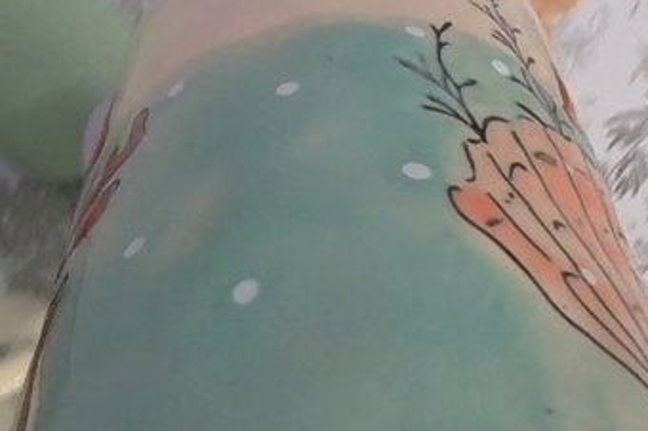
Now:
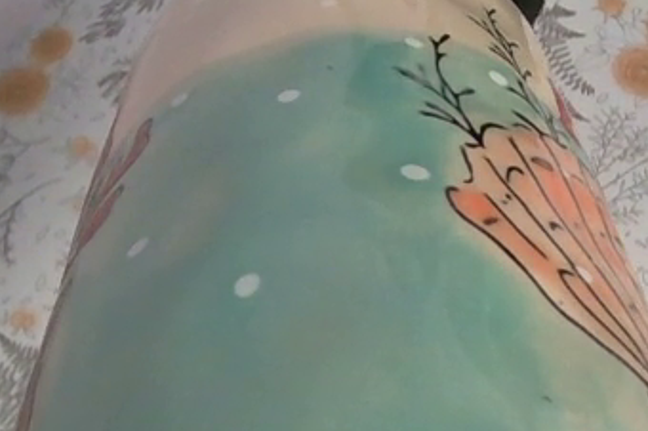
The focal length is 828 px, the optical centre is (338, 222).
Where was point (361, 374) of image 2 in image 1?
moved
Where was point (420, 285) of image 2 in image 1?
moved
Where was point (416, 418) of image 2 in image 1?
moved
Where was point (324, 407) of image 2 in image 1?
moved
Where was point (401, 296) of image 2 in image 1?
moved
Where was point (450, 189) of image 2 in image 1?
moved
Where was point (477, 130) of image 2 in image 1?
moved
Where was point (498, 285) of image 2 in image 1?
moved
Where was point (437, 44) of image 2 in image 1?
moved
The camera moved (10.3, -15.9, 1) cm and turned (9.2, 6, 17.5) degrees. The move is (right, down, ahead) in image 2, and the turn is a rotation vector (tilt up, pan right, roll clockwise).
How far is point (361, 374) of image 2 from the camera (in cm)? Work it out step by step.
Match in image 1: it moved, so can't triangulate
Depth ≈ 6.5 cm
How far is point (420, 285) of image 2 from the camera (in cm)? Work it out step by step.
Match in image 1: it moved, so can't triangulate
Depth ≈ 7.2 cm
